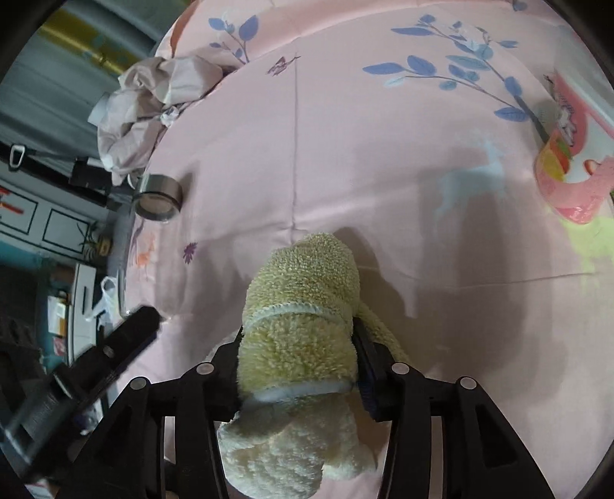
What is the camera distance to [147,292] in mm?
256

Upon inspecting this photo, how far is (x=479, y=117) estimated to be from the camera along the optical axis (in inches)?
4.43

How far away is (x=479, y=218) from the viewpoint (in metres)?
0.105

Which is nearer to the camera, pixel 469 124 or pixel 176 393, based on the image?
pixel 176 393

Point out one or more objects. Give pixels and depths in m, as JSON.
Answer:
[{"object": "pink printed bedsheet", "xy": [345, 153], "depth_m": 0.161}, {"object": "cream fluffy towel", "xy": [302, 307], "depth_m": 0.086}]

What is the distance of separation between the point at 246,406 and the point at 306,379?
0.024 metres

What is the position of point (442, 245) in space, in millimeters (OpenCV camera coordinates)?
(75, -9, 114)

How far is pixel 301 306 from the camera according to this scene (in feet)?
0.283

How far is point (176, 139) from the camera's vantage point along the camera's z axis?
1.118 feet

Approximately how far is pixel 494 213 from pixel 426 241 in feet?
0.155

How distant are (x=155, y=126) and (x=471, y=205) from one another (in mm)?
551

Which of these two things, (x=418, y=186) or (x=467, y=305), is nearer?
(x=467, y=305)

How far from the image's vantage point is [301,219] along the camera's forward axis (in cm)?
16.4

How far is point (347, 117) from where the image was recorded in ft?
0.554

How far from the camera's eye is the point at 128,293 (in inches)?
11.25

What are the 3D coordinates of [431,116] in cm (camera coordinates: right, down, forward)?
(9.3, -10.8, 13.3)

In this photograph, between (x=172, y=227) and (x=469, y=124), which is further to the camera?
(x=172, y=227)

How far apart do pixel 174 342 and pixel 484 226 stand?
27.4cm
